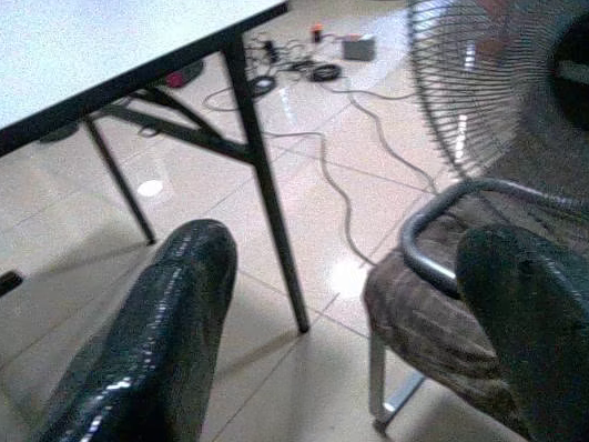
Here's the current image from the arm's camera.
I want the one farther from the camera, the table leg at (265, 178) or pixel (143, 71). Looking at the table leg at (265, 178) and pixel (143, 71), the one further back is the table leg at (265, 178).
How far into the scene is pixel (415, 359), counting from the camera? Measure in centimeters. Pixel (415, 359) sits 55.3 cm from the camera.
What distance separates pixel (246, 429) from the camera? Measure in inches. The z-distance from the camera to pixel (246, 429) is 35.0 in.
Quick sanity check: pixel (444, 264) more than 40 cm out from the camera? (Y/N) Y.
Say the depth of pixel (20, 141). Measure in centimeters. Looking through the camera, pixel (20, 141) is about 43.8 cm away.
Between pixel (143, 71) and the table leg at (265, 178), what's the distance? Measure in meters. A string stretched from pixel (143, 71) to the table leg at (265, 178) would measure 0.323 m.
